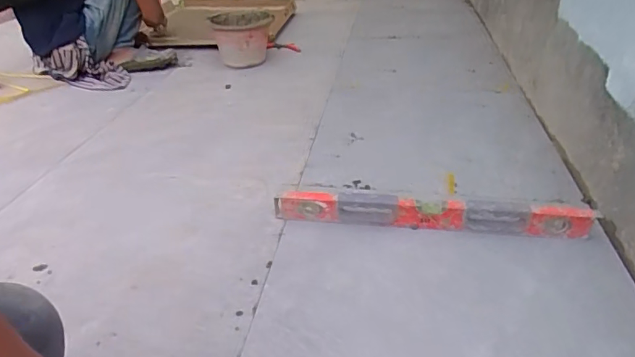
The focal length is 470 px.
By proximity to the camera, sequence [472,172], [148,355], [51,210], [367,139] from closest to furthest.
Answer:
[148,355] < [51,210] < [472,172] < [367,139]

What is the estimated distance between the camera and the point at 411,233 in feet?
2.933

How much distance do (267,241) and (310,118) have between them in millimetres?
562

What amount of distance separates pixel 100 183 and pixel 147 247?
27.9 centimetres

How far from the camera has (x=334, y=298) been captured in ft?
2.446

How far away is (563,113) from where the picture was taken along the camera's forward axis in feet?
4.004

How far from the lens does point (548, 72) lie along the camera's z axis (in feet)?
4.282

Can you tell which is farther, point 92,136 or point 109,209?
point 92,136

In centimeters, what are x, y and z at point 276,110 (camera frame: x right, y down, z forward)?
(-12.1, -19.9, 137.5)

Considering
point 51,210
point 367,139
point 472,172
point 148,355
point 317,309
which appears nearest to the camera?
point 148,355

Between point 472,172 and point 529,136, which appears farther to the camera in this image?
point 529,136

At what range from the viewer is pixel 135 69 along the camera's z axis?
5.167ft

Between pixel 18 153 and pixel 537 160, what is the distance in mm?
1238

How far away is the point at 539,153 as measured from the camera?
3.687ft

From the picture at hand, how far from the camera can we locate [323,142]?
119.0cm

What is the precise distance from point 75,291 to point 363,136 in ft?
2.471

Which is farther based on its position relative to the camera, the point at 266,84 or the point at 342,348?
the point at 266,84

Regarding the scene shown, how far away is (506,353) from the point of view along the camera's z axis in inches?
25.36

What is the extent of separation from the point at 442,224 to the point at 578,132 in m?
0.470

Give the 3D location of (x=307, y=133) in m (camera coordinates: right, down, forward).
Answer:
(-0.026, -0.120, 1.251)

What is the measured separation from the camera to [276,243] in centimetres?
86.6

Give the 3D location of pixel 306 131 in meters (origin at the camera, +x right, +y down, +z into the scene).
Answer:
(-0.031, -0.128, 1.263)

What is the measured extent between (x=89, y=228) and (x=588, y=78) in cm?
109.5
